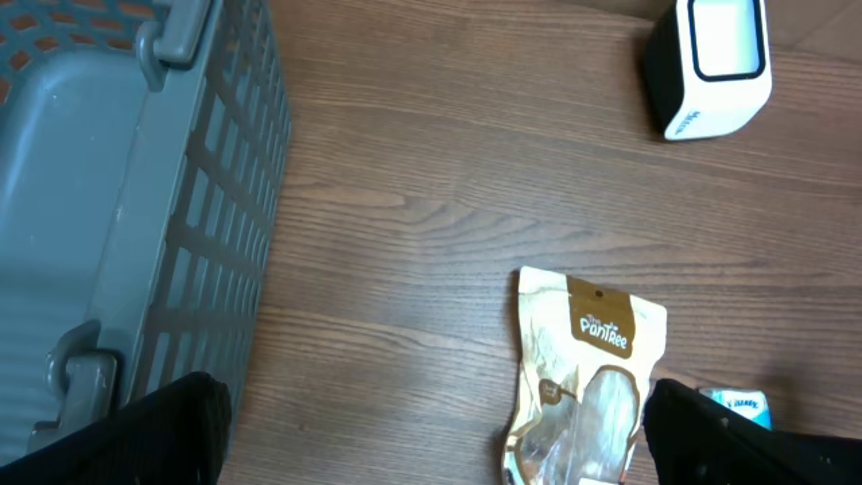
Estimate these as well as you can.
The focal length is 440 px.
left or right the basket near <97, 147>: left
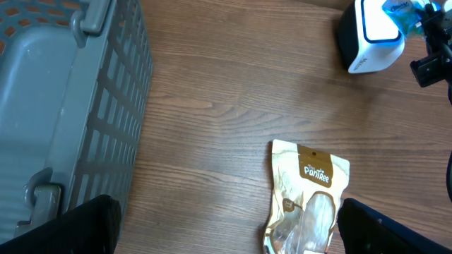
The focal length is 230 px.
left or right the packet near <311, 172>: right
